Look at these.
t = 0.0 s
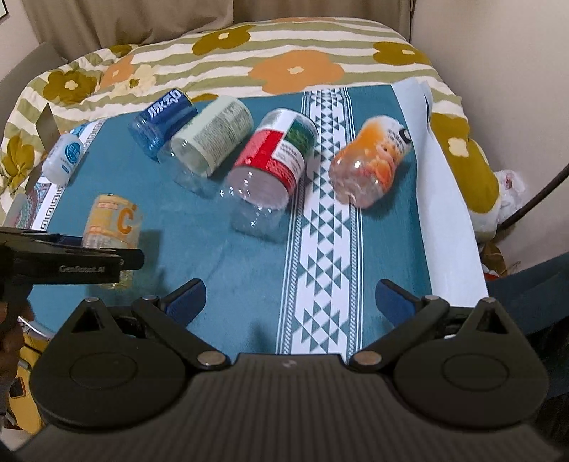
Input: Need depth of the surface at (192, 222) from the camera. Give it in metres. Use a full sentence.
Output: The depth of the surface at (192, 222) is 0.266m.
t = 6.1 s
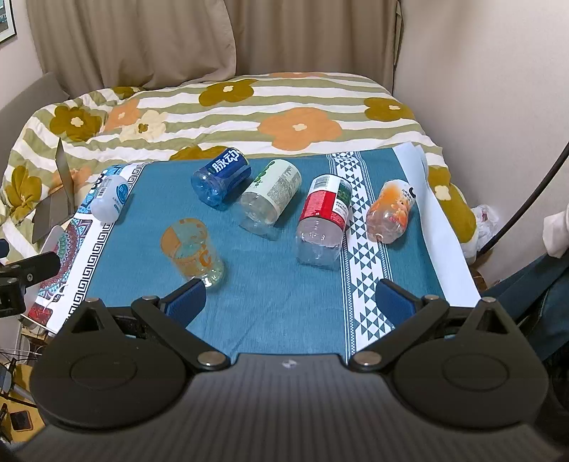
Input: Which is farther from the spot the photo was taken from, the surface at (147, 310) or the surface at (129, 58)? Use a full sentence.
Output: Comparing how far the surface at (147, 310) and the surface at (129, 58) are from the camera, the farther is the surface at (129, 58).
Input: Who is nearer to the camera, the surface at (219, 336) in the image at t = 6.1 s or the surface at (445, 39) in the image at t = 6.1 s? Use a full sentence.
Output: Depth-wise, of the surface at (219, 336) in the image at t = 6.1 s and the surface at (445, 39) in the image at t = 6.1 s, the nearer is the surface at (219, 336) in the image at t = 6.1 s.
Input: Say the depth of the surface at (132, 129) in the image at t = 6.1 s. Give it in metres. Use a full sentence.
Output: The depth at the surface at (132, 129) in the image at t = 6.1 s is 0.972m.
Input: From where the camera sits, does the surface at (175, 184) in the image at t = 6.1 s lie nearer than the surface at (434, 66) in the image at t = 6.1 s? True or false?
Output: True
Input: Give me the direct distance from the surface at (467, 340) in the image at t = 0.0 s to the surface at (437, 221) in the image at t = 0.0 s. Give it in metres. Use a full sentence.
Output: The vector from the surface at (467, 340) in the image at t = 0.0 s to the surface at (437, 221) in the image at t = 0.0 s has a length of 0.155m.
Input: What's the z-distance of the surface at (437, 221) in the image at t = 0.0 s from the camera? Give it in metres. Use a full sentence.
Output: The range from the camera to the surface at (437, 221) in the image at t = 0.0 s is 0.189m.
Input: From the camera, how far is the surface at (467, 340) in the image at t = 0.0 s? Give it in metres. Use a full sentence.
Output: Judging by eye, the surface at (467, 340) in the image at t = 0.0 s is 0.055m from the camera.
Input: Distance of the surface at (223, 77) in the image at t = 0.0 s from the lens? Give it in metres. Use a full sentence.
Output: Along the camera's viewing axis, the surface at (223, 77) in the image at t = 0.0 s is 0.730m out.
